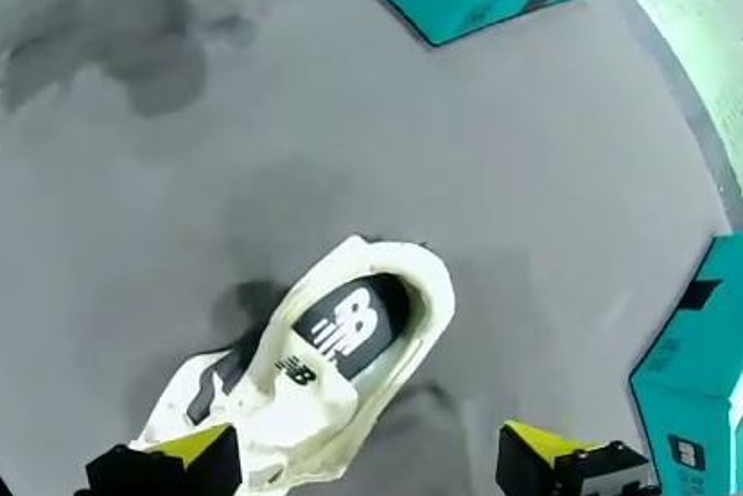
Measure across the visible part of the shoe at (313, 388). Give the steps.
Physical span ≈ 8.3 cm
Opposite edges: (265, 325), (360, 449)
Span in pixels = √((360 − 265)² + (449 − 325)²) = 156 px
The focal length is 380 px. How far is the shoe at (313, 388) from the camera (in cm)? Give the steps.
Distance = focal length × physical span / span in pixels = 380 × 8.3 / 156 = 20.2 cm
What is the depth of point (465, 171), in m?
0.308
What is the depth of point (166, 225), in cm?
26.3
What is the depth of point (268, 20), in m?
0.274
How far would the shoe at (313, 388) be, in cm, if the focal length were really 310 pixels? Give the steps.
Distance = focal length × physical span / span in pixels = 310 × 8.3 / 156 = 16.5 cm
